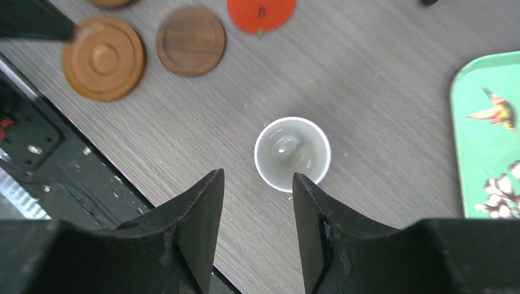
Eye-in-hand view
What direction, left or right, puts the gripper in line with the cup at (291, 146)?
Confirmed: right.
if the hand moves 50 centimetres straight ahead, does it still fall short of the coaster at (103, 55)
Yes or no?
no
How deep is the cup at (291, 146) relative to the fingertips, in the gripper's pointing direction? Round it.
0.13 metres ahead.
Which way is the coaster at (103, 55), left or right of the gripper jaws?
Looks like left.
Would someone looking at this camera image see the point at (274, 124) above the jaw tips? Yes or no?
Yes.
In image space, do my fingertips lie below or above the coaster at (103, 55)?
In the photo, the fingertips are below the coaster at (103, 55).
